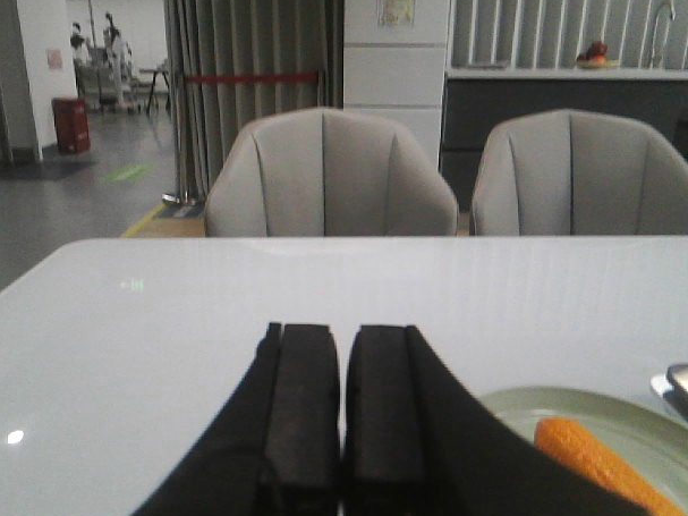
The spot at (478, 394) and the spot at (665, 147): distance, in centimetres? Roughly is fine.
89 cm.

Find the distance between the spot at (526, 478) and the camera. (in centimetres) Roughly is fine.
7 cm.

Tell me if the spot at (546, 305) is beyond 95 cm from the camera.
No.

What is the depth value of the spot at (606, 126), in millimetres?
1161 mm.

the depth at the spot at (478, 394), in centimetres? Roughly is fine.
49 cm.

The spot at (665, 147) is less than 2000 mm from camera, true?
Yes.

